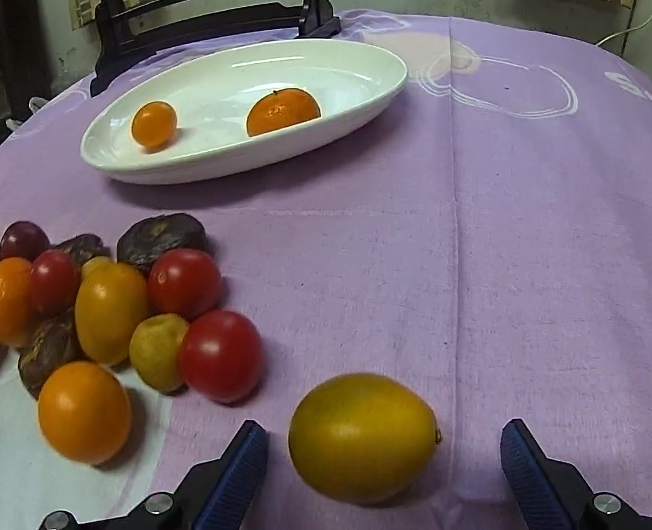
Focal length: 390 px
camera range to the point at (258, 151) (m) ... 0.193
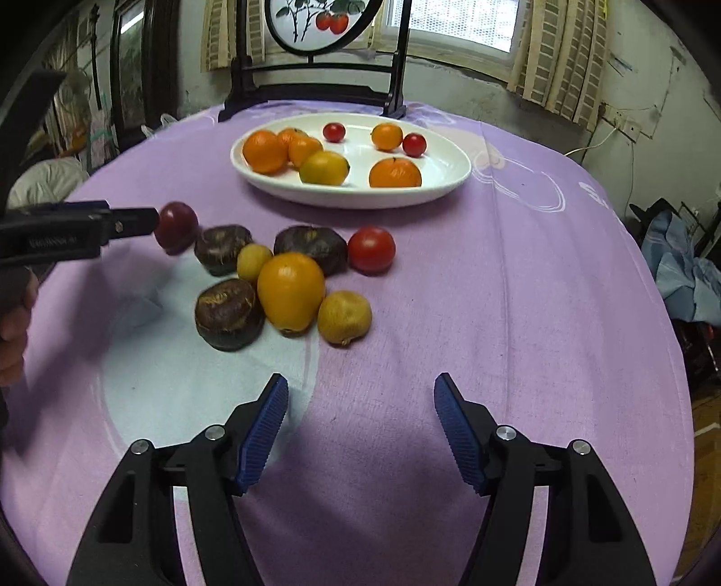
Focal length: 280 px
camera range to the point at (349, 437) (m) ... 0.119
